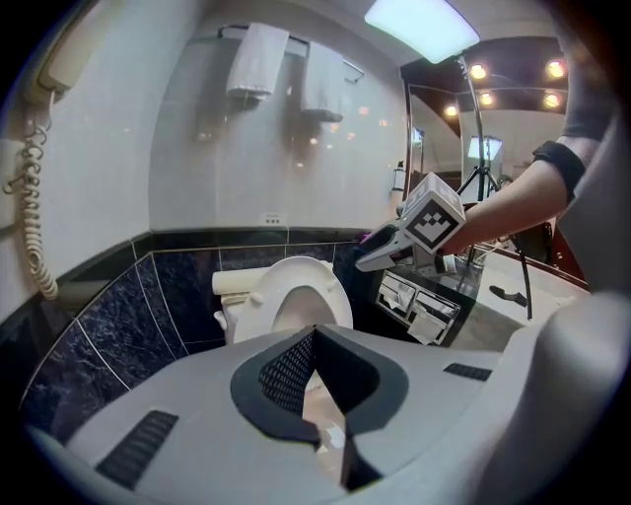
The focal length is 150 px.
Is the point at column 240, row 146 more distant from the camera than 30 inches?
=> No
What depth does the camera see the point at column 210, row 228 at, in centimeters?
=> 41.1 centimeters
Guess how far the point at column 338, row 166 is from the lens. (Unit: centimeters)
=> 55.3 centimeters
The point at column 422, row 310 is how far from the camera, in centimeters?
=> 43.4 centimeters
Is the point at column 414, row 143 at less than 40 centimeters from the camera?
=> No
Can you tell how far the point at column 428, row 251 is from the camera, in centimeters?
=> 17.9 centimeters
